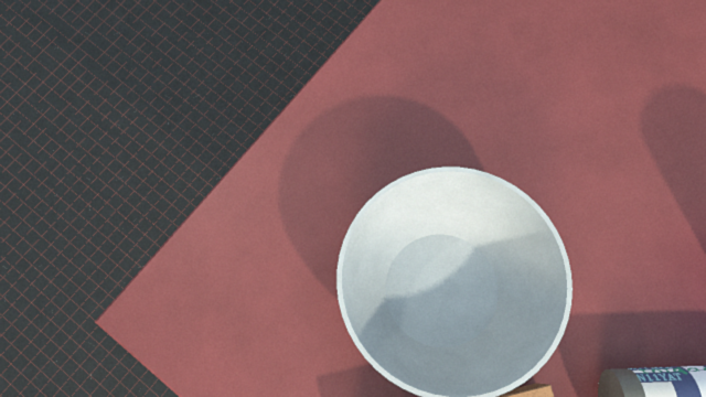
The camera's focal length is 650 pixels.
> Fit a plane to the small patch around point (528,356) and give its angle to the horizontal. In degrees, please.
73°
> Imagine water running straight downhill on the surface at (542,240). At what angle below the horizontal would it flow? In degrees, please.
74°
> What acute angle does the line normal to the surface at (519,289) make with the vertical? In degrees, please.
51°
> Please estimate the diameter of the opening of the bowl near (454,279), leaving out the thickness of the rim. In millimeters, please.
160 mm
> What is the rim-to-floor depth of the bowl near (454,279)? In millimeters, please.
66 mm
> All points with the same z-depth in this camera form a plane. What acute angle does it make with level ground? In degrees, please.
14°
